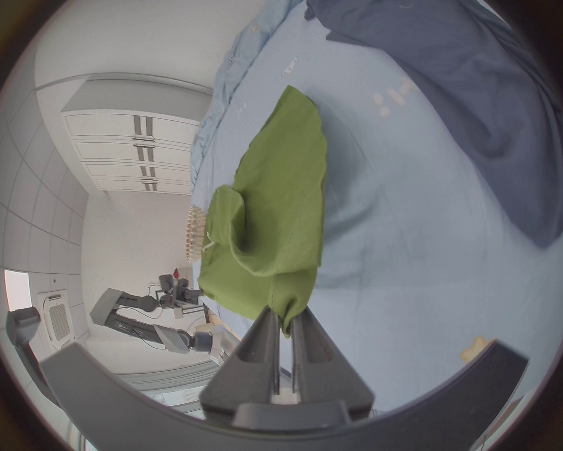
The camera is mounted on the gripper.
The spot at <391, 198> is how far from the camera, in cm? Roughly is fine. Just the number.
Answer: 11
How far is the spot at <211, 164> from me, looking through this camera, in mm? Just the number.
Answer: 664
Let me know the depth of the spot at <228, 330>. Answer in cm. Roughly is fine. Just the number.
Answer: 47
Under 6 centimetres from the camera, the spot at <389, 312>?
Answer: No
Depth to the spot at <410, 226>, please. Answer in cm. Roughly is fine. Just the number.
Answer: 10
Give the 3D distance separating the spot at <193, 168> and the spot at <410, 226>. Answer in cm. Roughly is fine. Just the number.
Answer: 129
